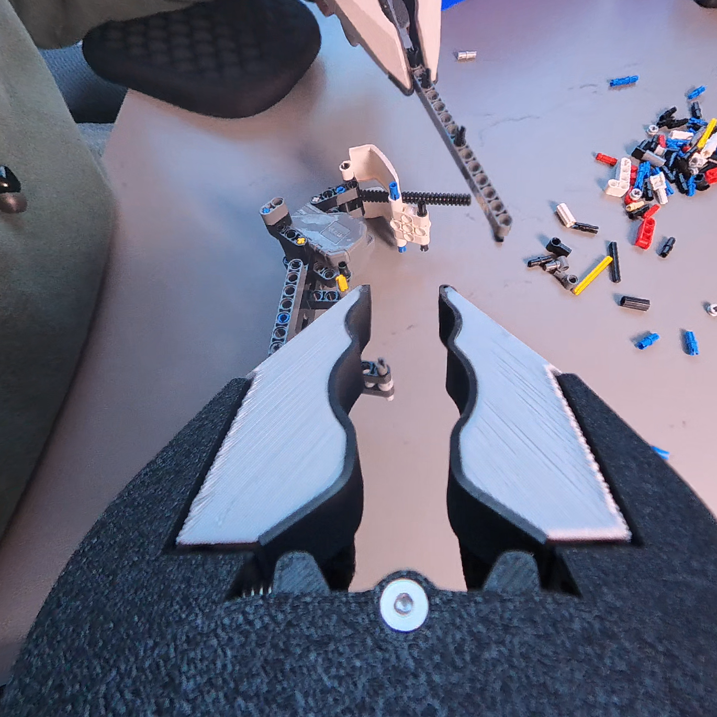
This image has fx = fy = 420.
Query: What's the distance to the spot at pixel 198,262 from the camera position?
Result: 0.285 m
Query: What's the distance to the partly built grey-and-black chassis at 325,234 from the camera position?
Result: 0.224 m
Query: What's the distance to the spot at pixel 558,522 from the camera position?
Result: 0.064 m
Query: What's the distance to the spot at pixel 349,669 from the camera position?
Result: 0.049 m
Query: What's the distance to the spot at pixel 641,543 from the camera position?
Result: 0.060 m
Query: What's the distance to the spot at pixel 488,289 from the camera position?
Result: 0.266 m
